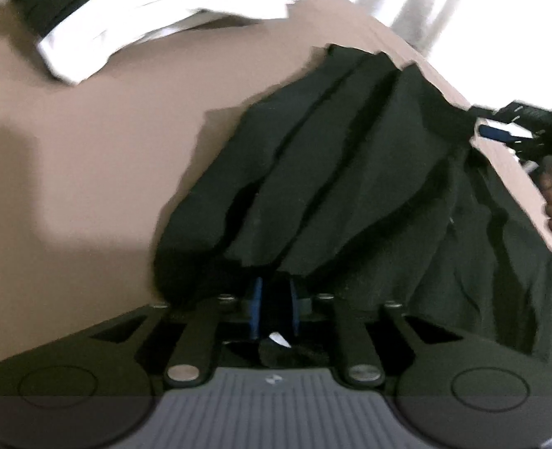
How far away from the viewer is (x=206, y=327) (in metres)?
0.082

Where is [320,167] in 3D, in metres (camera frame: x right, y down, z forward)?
(0.029, -0.036, 0.194)

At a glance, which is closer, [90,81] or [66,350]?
[66,350]

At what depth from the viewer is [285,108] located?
0.701 feet

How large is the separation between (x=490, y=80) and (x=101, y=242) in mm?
944

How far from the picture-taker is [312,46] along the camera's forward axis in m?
0.319

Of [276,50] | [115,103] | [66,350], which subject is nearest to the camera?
[66,350]

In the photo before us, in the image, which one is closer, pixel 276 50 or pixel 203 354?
pixel 203 354

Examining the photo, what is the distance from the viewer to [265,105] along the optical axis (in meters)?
0.214

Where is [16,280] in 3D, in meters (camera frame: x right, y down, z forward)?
(-0.130, 0.029, 0.113)

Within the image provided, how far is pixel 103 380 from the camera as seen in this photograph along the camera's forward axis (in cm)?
5.5

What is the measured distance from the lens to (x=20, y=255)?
11.8 centimetres

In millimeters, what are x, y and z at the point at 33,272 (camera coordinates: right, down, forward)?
(-121, 25, 118)

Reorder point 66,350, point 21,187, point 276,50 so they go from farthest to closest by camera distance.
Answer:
point 276,50
point 21,187
point 66,350

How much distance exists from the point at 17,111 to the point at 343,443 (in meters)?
0.242

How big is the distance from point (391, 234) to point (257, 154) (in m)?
0.097

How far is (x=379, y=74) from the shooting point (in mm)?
291

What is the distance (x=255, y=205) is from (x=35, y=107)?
6.57 inches

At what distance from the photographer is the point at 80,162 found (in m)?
0.153

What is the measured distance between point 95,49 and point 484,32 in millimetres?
869

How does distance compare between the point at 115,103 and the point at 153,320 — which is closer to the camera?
the point at 153,320

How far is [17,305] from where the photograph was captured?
0.108m

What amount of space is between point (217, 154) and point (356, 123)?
11.4cm
